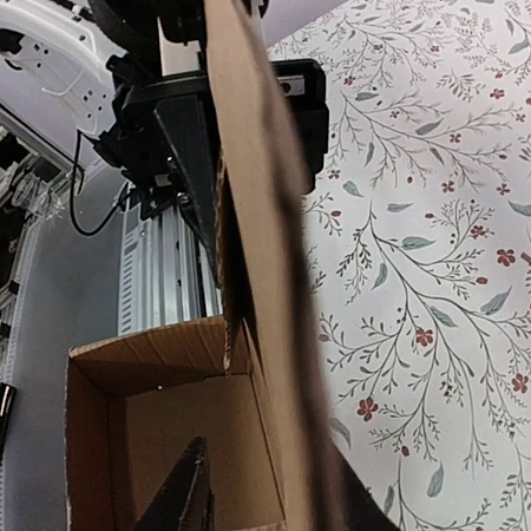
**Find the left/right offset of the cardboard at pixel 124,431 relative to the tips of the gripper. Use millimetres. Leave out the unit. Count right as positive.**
-78

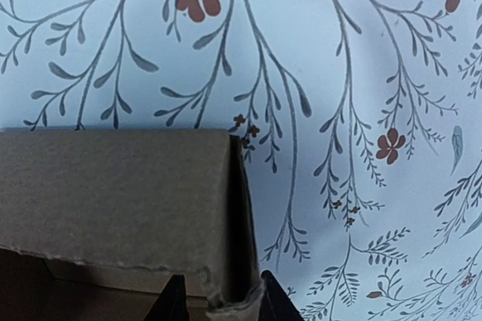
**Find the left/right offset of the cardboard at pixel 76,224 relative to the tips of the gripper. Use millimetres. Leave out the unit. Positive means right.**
-34

